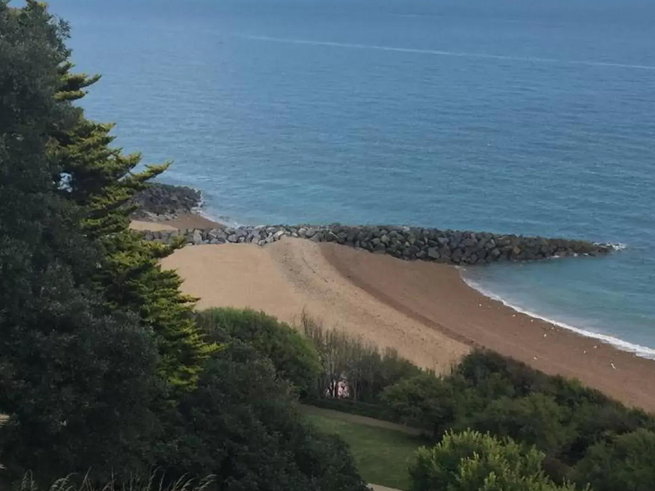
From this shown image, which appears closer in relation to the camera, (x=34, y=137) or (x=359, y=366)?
(x=34, y=137)

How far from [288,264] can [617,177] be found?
80.5 feet

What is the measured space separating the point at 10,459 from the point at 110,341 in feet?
6.35

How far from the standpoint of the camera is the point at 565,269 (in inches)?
1659

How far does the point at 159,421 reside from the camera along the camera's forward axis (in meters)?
14.6

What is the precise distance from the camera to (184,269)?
39648 millimetres

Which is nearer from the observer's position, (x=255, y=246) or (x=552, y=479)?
(x=552, y=479)

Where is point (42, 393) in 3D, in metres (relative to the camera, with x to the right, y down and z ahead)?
(-3.59, 1.86, 12.49)

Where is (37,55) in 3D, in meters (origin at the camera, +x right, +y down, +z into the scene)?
(-3.93, -2.59, 13.38)

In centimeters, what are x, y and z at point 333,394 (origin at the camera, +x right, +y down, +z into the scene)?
(17, 377, 2481)

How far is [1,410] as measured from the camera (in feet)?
40.5

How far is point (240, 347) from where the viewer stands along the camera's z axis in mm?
19827

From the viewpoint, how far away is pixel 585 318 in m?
36.0

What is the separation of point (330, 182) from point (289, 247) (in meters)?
14.4

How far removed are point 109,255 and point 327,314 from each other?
18.2 meters

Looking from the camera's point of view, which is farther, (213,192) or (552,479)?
(213,192)

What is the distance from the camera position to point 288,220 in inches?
2014

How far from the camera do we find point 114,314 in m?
14.2

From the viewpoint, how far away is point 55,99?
15.3 metres

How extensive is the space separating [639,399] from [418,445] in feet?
30.8

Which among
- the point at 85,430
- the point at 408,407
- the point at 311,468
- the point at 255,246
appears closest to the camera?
the point at 85,430

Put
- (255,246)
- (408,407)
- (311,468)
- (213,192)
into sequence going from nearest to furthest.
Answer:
(311,468)
(408,407)
(255,246)
(213,192)

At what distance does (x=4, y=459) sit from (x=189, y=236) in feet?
112
